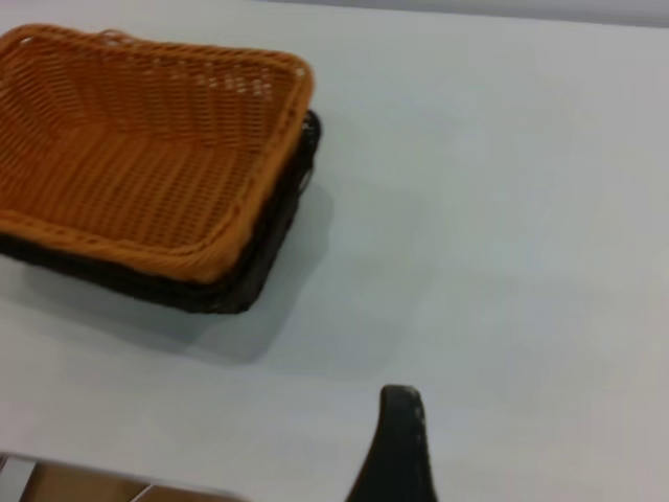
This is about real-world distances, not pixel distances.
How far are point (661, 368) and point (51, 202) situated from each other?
0.521 meters

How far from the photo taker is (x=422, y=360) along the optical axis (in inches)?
20.00

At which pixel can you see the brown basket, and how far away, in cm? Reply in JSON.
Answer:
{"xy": [136, 147], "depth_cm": 59.2}

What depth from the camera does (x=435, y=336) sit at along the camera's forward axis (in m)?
0.519

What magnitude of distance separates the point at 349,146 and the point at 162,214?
8.09 inches

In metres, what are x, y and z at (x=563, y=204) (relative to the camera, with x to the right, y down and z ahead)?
(0.215, -0.048, 0.585)

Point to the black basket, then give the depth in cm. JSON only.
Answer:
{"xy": [240, 288], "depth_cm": 46.1}

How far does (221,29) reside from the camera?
0.760 meters

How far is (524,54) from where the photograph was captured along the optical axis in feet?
2.301

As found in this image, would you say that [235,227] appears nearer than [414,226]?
Yes

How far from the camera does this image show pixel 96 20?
786mm

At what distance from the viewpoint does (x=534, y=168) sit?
611mm

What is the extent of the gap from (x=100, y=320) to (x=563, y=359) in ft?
1.257

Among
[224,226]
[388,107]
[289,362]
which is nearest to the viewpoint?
[224,226]

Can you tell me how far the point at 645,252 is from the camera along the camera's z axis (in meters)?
0.551

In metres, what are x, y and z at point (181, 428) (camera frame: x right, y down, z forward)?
(-0.113, 0.132, 0.490)

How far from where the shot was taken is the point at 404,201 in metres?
0.599

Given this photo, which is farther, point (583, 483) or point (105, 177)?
point (105, 177)

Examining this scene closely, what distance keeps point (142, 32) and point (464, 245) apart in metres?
0.473
